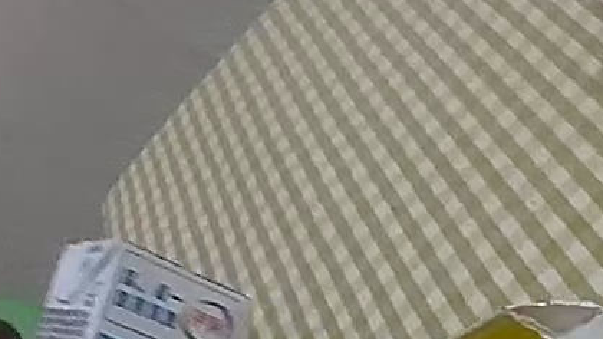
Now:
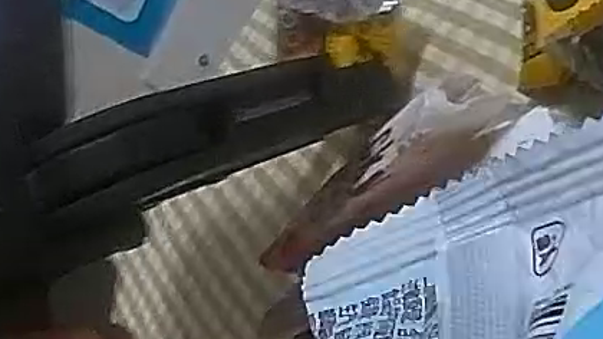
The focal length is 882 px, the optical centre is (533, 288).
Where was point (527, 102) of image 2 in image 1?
out of view
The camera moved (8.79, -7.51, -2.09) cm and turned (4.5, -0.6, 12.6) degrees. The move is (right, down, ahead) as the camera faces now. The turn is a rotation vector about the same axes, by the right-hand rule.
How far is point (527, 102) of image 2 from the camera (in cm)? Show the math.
Match in image 1: out of view, so can't triangulate
Estimated depth ≈ 22.3 cm
